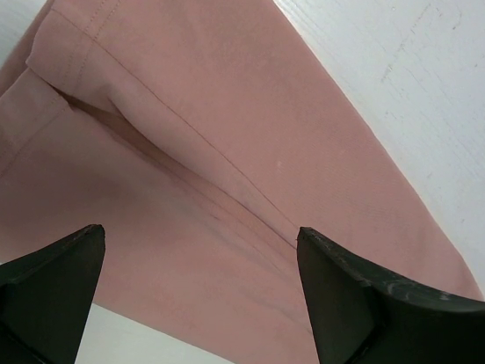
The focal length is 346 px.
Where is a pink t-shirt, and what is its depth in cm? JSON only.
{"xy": [227, 157], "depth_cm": 24.7}
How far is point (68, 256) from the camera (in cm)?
11.3
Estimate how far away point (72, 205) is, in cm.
23.3
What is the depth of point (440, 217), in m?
0.343
